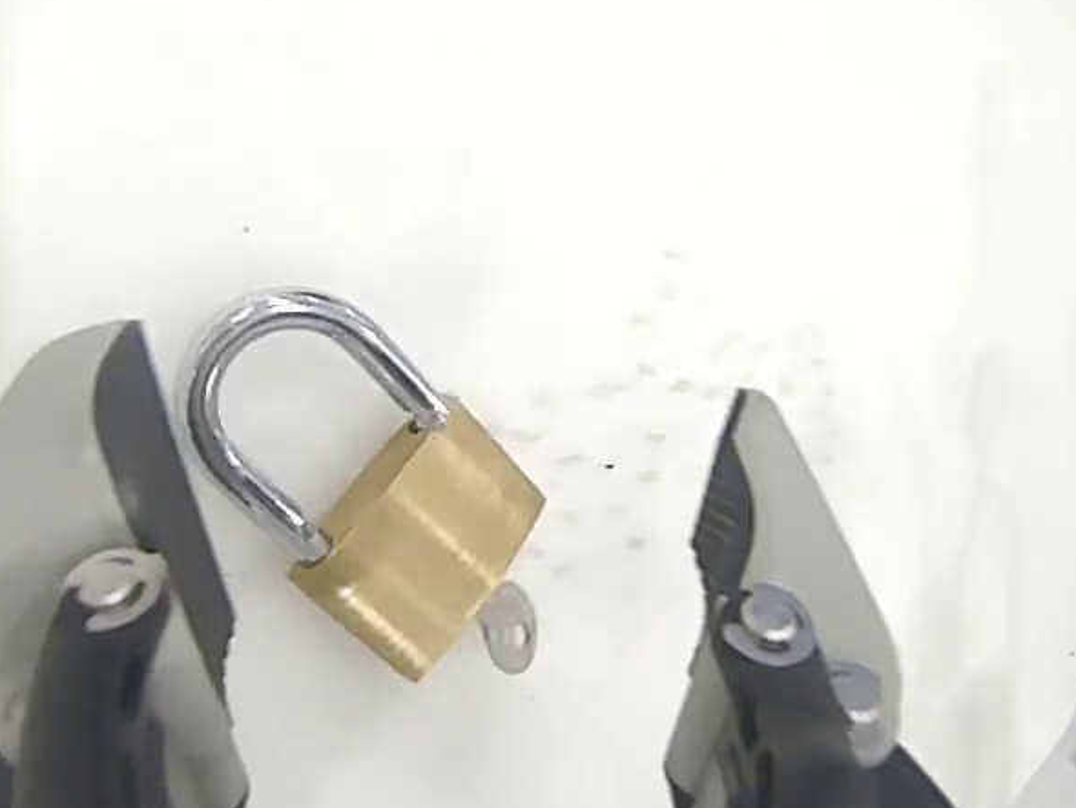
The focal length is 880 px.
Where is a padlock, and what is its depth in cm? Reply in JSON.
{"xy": [411, 553], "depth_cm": 16.3}
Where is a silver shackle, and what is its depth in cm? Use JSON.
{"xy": [265, 312], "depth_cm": 14.8}
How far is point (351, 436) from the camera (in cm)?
16.7
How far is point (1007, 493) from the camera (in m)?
0.375
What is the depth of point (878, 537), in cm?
30.0
